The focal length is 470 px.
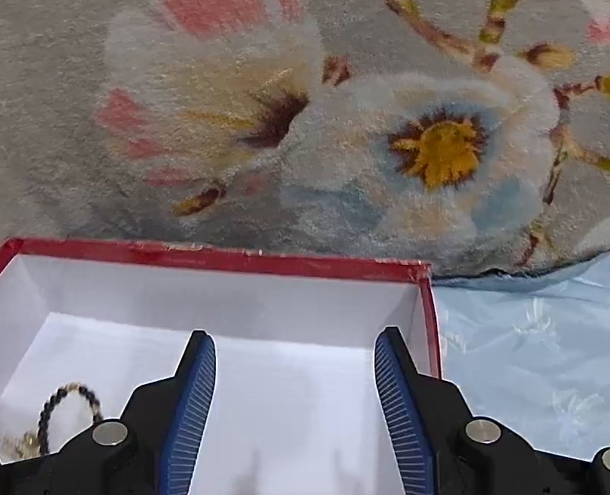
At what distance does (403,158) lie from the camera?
334 mm

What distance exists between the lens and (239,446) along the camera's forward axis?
29.2cm

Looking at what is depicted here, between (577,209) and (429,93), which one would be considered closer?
(429,93)

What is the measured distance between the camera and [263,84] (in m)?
0.304

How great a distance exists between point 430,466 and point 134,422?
0.183 ft

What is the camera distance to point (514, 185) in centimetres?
34.5

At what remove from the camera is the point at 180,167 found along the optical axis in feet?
1.174

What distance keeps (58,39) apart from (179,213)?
0.587 feet

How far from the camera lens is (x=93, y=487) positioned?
63 mm

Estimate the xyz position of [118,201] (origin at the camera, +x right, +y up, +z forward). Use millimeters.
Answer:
(-166, 40, 393)

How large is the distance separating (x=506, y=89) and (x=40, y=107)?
35.4cm

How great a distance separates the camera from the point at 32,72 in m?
0.302

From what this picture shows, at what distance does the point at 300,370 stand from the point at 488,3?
0.282 m

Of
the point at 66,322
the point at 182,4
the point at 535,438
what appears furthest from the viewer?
the point at 66,322

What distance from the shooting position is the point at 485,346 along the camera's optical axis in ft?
1.117

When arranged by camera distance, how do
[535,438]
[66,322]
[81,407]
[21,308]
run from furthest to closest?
[66,322]
[21,308]
[81,407]
[535,438]

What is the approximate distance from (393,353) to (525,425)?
256 mm

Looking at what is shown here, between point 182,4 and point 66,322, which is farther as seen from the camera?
point 66,322

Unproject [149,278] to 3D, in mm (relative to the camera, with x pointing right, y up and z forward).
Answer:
(-114, -23, 330)

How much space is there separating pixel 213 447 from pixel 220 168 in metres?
0.207

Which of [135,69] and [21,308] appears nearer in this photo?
[135,69]

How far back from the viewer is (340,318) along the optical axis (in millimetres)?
329

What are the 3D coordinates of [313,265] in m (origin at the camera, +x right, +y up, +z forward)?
(0.006, -0.011, 0.301)
